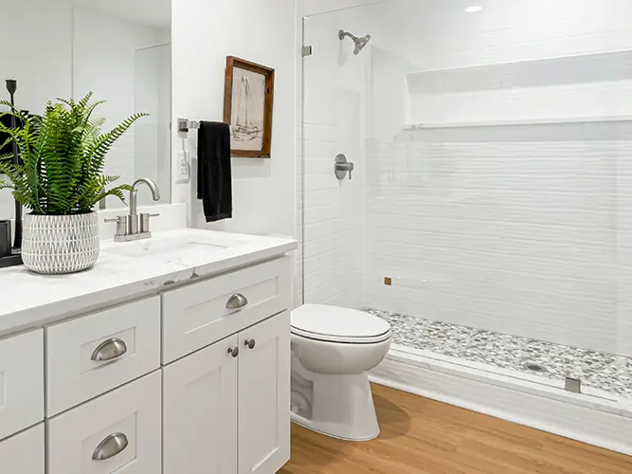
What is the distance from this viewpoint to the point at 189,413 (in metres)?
1.37

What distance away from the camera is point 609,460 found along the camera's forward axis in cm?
216

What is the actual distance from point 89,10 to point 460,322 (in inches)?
100.0

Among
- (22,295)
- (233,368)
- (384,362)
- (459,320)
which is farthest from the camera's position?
(459,320)

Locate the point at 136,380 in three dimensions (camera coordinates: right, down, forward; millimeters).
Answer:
(-404, 323, 1193)

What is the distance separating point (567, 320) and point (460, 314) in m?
0.54

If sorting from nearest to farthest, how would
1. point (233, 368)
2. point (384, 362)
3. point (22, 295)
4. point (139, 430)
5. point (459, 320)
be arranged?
point (22, 295) → point (139, 430) → point (233, 368) → point (384, 362) → point (459, 320)

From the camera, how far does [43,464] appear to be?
3.20 ft

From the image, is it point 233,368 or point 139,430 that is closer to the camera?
point 139,430

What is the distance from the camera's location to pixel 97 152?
1.36m

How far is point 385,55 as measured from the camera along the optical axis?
3.32 m

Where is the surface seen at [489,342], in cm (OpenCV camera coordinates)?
(92, 57, 306)

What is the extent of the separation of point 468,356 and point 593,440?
65 cm

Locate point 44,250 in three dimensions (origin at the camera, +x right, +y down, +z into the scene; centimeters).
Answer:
(-64, 3, 122)

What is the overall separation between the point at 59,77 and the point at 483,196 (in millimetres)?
2388

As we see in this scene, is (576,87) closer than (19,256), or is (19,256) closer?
(19,256)

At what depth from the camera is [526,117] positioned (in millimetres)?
3124

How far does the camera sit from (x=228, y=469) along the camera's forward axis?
154 centimetres

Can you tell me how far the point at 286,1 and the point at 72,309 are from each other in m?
2.25

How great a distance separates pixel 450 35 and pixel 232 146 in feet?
5.17

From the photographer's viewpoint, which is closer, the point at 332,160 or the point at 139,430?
the point at 139,430

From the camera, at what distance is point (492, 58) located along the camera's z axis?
125 inches

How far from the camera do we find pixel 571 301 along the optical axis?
307 cm
